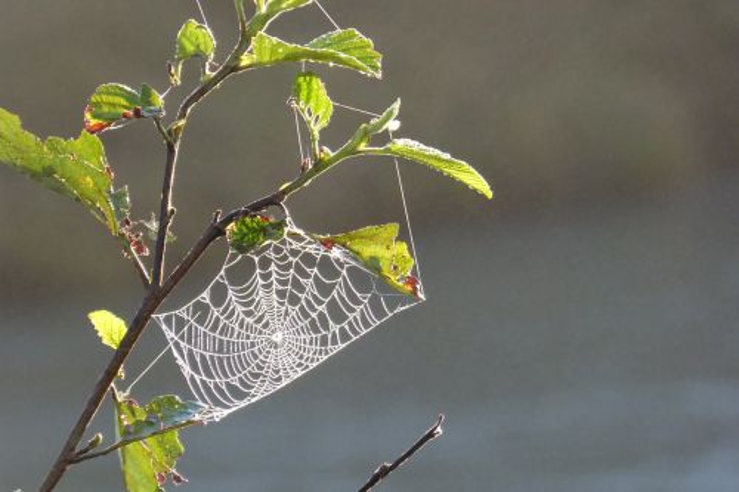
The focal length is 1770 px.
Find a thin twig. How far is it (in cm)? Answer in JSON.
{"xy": [126, 442], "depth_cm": 58.2}
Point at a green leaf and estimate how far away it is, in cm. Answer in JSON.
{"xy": [318, 52], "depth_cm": 56.8}
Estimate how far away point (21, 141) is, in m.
0.592
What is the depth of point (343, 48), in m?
0.582
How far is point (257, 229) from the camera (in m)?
0.579
